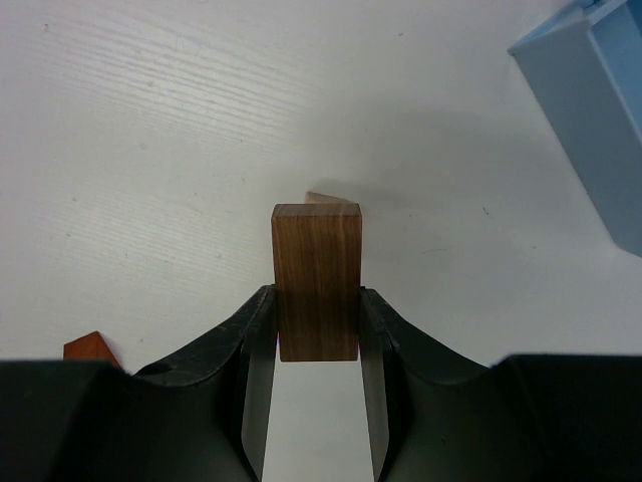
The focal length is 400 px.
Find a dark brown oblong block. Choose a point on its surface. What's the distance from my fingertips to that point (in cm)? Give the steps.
Where the fingertips would meet: pixel (317, 294), depth ≈ 14.9 cm
Dark brown oblong block: pixel (315, 236), depth ≈ 13.2 cm
Ahead = object depth − fingertip depth = 13.2 − 14.9 = -1.7 cm
Right of the fingertips ≈ -0.1 cm
Down from the fingertips ≈ -2.2 cm
Total distance = √(ahead² + right² + down²) = √((-1.7)² + (-0.1)² + (-2.2)²) = 2.8 cm
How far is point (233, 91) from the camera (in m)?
0.25
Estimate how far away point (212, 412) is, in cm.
6.1
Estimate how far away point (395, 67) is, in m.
0.24
